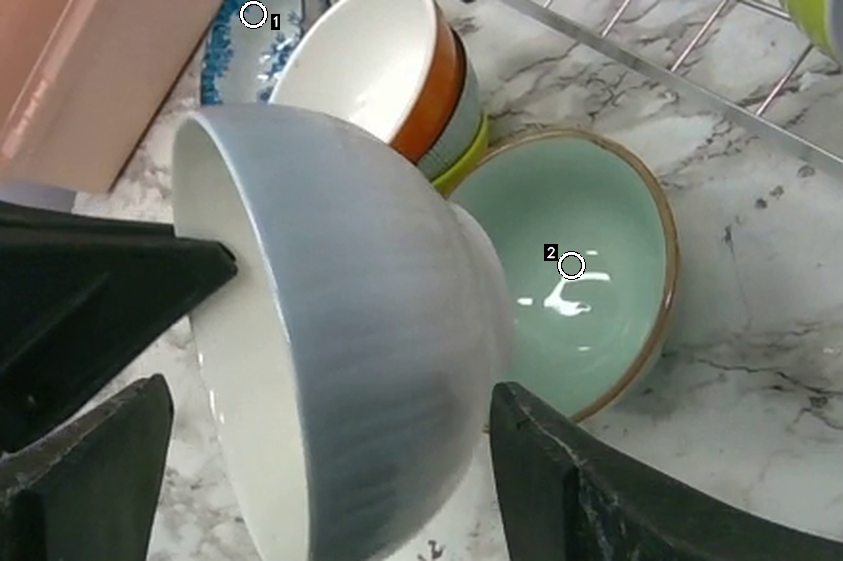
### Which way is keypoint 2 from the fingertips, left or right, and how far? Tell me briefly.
Just about 4.1 in right.

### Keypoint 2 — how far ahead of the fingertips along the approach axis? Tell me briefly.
Something like 5.9 in.

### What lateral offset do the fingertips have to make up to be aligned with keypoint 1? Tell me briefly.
2.3 in left, roughly.

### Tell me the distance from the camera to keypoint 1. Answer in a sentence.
It's 19.1 in away.

